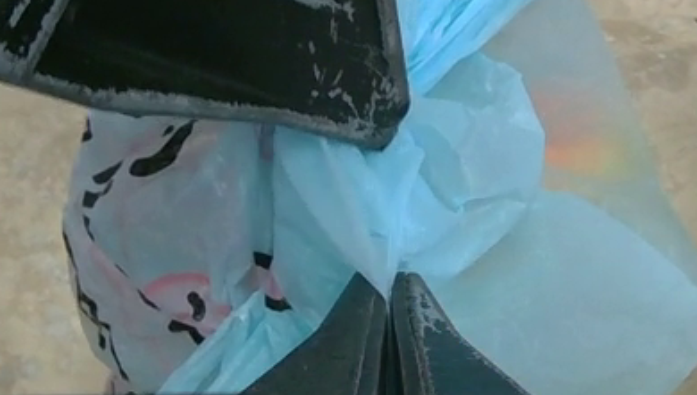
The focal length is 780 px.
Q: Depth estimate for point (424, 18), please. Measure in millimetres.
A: Estimated at 182mm.
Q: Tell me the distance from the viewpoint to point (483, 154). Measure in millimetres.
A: Estimated at 166mm.
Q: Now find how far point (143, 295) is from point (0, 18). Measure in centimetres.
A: Close to 10.7cm.
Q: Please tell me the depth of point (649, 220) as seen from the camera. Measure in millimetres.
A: About 283mm.
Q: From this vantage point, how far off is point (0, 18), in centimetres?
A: Point (0, 18) sits about 9.4cm away.
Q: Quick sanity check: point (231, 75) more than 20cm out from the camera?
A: No.
